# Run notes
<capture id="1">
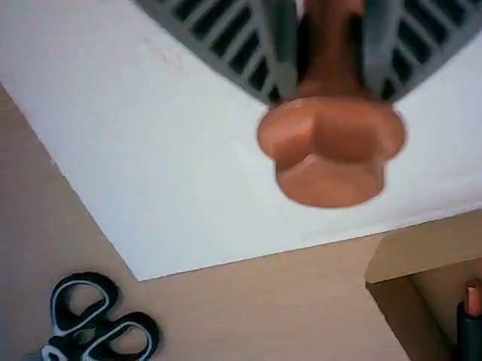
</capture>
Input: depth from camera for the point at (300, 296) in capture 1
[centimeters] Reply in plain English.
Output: About 28.0 cm.
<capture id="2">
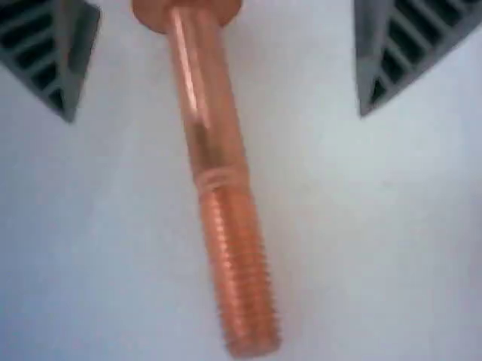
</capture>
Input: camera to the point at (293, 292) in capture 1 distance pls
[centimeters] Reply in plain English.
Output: Around 28.0 cm.
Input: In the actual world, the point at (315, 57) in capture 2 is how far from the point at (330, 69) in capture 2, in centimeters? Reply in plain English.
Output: Just about 0.7 cm.
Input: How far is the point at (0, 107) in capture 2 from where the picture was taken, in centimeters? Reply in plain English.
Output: Its depth is about 13.6 cm.
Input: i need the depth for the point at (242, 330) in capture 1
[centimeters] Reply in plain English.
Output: 28.9 cm from the camera.
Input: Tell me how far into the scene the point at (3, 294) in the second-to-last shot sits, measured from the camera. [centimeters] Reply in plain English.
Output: About 26.4 cm from the camera.
